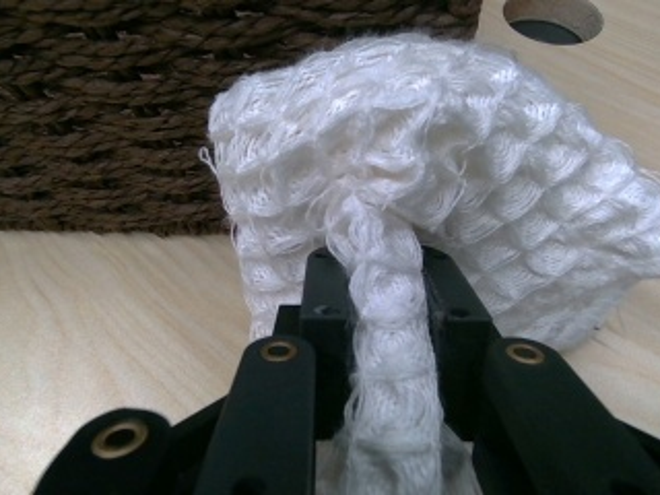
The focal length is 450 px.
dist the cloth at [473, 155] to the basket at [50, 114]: 10.7 cm
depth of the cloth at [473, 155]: 8.6 cm
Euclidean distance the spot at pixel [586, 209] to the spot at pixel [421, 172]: 4.0 cm
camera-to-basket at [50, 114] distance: 11.7 cm
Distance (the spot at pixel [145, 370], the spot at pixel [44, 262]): 6.1 cm
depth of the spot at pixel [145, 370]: 14.3 cm
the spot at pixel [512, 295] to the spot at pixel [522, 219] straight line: 2.3 cm
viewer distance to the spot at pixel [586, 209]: 9.4 cm
